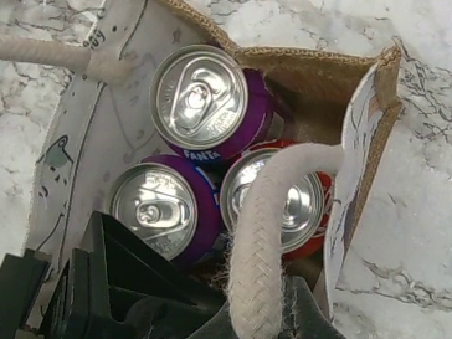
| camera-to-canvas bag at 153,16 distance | 9.2 inches |
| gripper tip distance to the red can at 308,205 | 3.9 inches |
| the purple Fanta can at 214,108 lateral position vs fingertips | left 1.3 inches |
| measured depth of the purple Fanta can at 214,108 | 9.9 inches |
